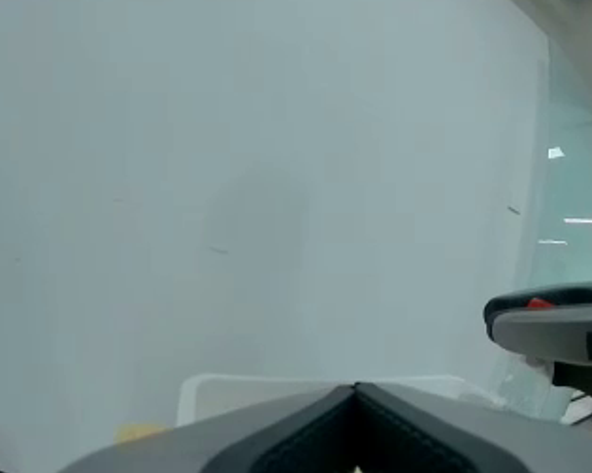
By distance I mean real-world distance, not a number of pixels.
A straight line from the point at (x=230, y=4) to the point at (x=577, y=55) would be 245.6 centimetres long.
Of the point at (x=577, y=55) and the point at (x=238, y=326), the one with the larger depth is the point at (x=577, y=55).
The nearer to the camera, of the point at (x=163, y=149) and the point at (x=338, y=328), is the point at (x=163, y=149).
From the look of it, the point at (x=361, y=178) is 80.6 centimetres from the camera.
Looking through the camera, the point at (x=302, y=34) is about 73.9 centimetres away.
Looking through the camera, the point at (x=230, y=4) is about 68.9 centimetres away.
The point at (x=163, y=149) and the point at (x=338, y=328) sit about 68.1 centimetres from each other.
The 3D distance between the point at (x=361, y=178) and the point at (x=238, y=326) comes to 54.0 centimetres.
